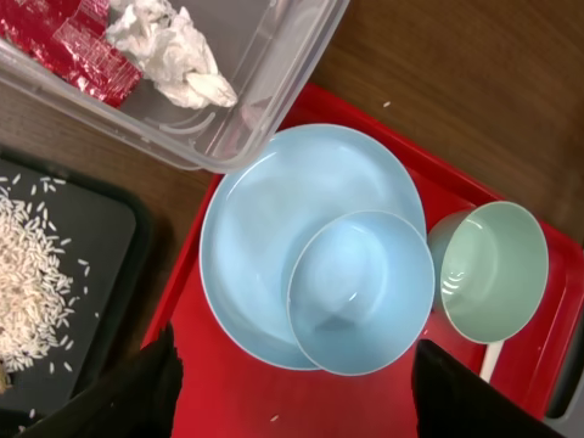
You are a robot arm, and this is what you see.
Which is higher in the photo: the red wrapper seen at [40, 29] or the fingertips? The red wrapper seen at [40, 29]
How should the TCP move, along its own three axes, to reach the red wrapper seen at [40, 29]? Left: 5.5 in, then up: 2.8 in, then forward: 6.7 in
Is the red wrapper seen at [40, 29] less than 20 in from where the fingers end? Yes
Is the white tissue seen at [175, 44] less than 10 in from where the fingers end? Yes
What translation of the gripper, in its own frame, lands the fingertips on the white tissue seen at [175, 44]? Left: 2.7 in, then up: 2.5 in, then forward: 7.0 in
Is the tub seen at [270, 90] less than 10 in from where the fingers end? Yes
